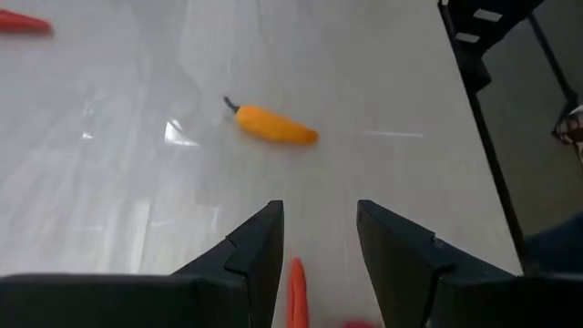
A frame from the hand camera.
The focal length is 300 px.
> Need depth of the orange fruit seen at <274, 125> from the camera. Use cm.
18.8
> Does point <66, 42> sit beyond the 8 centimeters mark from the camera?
yes
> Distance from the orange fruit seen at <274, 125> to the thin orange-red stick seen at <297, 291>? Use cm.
9.8
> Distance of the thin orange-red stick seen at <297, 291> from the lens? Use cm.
15.6
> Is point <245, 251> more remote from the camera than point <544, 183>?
no
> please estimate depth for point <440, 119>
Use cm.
23.7
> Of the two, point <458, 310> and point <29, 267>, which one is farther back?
point <29, 267>
